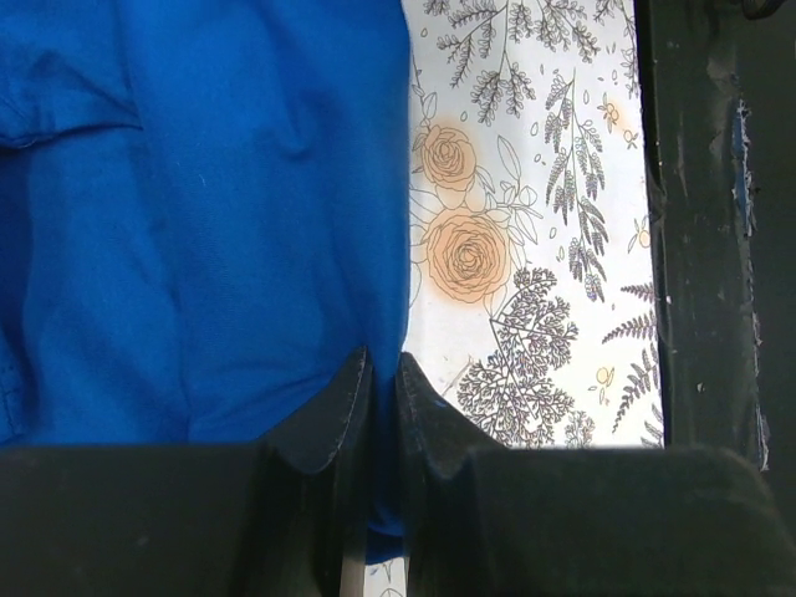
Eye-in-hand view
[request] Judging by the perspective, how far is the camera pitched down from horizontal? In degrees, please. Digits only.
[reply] 67
